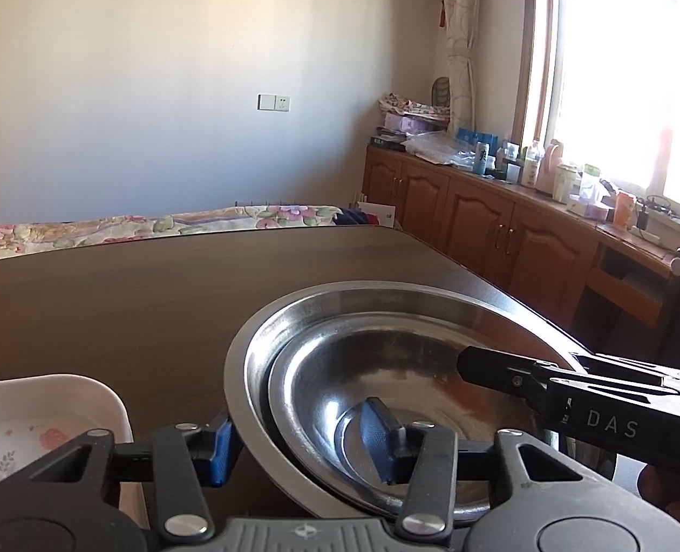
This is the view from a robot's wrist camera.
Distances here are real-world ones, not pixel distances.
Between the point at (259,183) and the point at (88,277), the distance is 6.2 ft.
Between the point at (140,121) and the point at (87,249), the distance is 5.6 ft.
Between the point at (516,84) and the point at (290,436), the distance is 6.8 ft.
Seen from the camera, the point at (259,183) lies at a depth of 7.0 ft.
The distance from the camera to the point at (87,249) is 1.2 ft.
